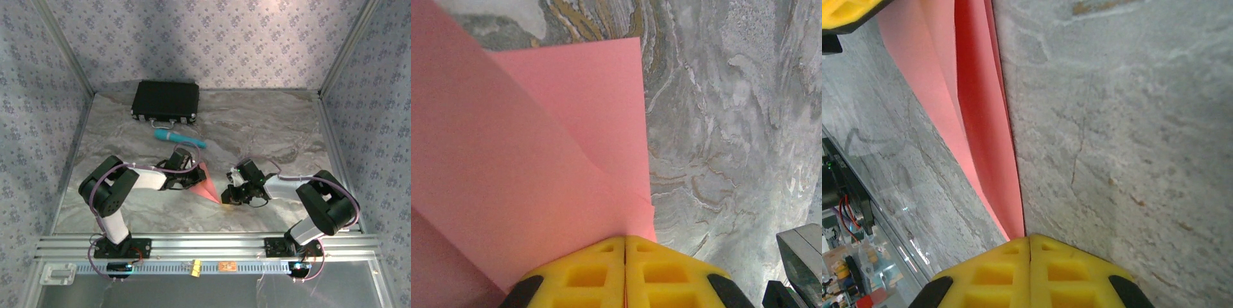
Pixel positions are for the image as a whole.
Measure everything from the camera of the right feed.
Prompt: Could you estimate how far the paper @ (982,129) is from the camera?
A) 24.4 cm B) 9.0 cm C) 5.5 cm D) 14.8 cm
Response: B) 9.0 cm

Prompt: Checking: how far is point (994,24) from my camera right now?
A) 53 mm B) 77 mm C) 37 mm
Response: B) 77 mm

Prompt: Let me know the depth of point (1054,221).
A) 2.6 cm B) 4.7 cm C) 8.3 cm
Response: C) 8.3 cm

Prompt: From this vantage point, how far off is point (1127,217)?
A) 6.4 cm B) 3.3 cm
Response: A) 6.4 cm

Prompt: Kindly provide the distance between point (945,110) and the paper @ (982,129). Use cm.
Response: 2.9 cm

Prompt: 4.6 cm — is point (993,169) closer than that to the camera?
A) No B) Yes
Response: A) No

